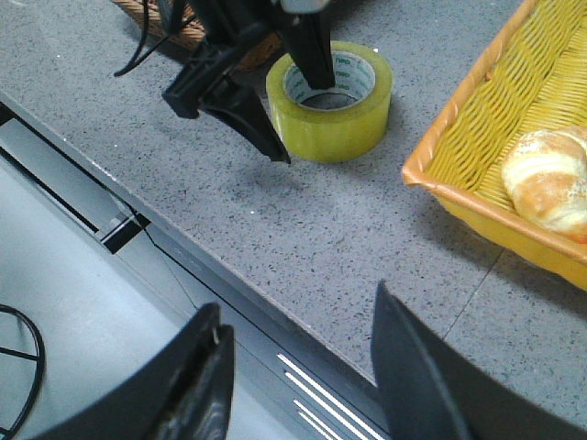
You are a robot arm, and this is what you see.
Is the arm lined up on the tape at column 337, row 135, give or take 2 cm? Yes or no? no
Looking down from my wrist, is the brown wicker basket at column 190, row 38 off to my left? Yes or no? yes
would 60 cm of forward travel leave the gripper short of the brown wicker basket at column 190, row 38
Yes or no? no
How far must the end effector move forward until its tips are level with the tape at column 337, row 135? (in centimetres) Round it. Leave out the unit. 28
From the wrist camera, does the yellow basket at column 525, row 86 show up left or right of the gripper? right
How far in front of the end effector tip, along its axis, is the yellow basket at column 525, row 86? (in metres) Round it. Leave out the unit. 0.32
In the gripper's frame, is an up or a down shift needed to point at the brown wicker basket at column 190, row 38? up
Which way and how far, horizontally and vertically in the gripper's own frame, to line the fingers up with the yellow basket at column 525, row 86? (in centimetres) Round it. right 20 and up 3
